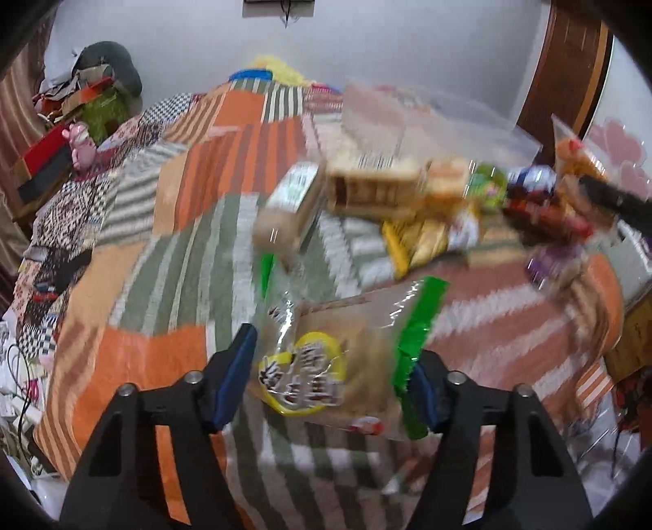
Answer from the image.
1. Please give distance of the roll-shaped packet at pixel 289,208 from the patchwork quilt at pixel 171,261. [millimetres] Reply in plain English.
It comes to 131 mm.
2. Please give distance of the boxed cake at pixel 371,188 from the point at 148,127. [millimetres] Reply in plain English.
It comes to 999 mm.
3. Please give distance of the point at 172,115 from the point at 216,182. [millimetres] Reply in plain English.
It comes to 838 mm.
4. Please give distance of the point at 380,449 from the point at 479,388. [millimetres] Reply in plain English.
It comes to 78 mm.
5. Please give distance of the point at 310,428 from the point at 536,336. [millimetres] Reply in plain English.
It comes to 160 mm.
